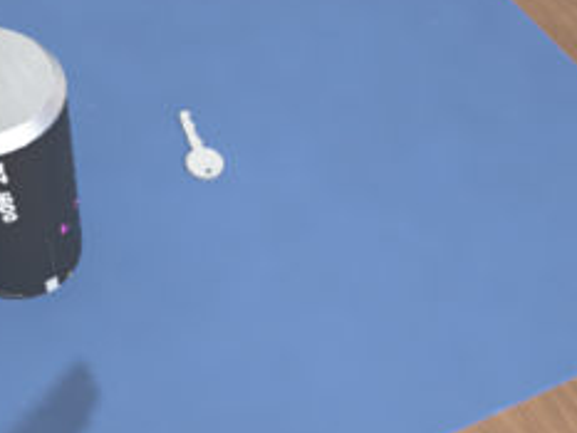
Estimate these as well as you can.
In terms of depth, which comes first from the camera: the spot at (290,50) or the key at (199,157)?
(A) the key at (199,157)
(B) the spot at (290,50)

A

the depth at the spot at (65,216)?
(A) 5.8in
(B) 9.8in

B

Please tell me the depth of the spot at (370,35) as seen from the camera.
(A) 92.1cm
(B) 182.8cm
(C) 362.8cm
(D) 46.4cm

D

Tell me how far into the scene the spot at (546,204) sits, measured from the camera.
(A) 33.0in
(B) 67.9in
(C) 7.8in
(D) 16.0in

D

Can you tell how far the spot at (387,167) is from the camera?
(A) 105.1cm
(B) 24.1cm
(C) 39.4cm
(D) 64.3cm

C

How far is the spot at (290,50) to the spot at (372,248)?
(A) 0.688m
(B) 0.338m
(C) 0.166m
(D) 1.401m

C

